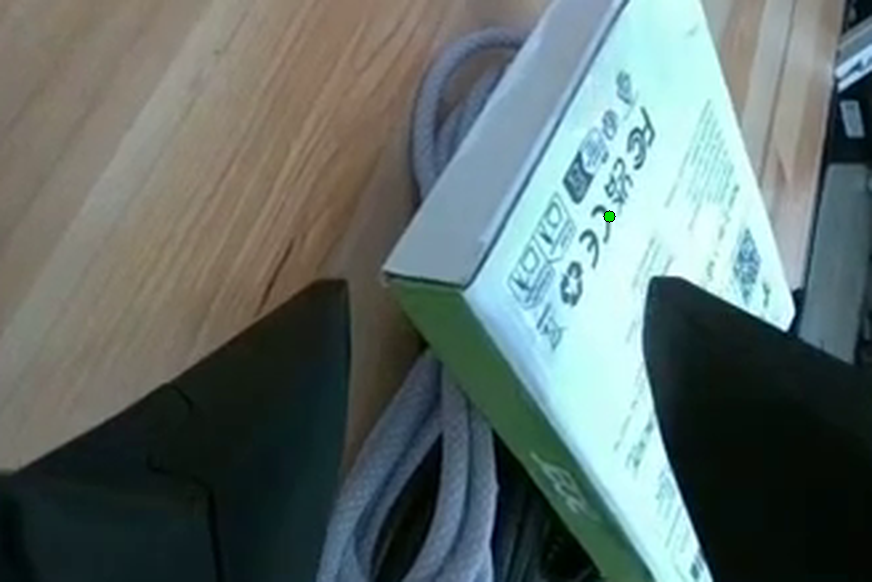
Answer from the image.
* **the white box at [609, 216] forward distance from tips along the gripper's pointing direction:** 2.7 cm.
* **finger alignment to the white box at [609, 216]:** Right by 1.8 cm / up by 0.2 cm.
